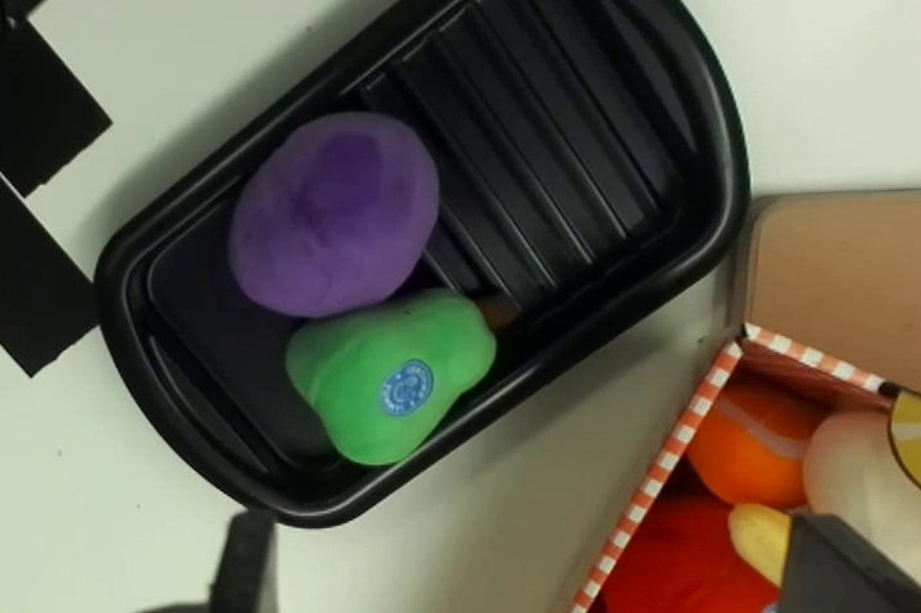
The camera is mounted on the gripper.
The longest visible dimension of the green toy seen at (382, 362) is 0.07 metres.
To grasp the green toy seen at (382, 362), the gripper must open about 0.05 metres.
